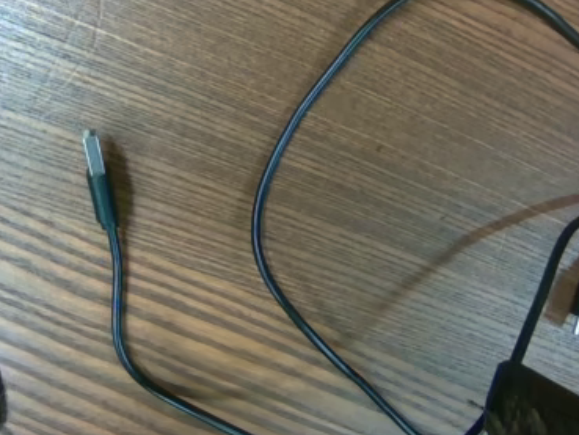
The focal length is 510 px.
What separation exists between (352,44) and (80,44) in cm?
9.2

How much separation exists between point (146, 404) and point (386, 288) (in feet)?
0.322

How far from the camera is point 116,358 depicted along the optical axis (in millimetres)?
178

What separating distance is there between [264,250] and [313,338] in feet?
0.117

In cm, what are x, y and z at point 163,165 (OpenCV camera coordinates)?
(-4.3, -1.8, 17.2)

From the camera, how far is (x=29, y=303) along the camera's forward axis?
0.555ft

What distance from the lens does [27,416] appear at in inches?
6.87

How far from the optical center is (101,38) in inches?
6.38

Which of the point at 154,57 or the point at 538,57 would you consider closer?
the point at 154,57

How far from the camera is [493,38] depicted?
191mm

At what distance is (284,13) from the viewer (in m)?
0.174

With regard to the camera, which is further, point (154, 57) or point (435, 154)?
point (435, 154)

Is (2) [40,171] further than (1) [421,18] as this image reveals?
No

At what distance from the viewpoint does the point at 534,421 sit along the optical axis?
8.5 centimetres

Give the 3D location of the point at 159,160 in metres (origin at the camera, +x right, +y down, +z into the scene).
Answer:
(-0.045, -0.019, 0.172)

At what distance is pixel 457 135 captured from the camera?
0.634ft

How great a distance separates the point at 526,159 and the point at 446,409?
0.103 meters

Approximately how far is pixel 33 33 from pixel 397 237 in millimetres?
145

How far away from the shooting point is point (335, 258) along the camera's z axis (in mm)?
190

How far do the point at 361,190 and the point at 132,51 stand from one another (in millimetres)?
94

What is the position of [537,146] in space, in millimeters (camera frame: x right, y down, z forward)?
(94, -27, 201)
